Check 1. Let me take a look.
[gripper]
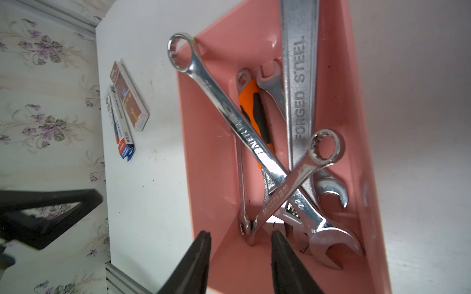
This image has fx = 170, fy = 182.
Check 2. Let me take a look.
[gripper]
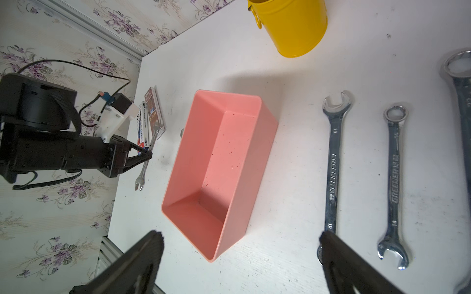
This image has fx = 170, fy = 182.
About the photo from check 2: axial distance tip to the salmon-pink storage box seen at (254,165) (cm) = 16.1
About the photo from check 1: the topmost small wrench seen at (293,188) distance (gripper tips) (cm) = 6.6
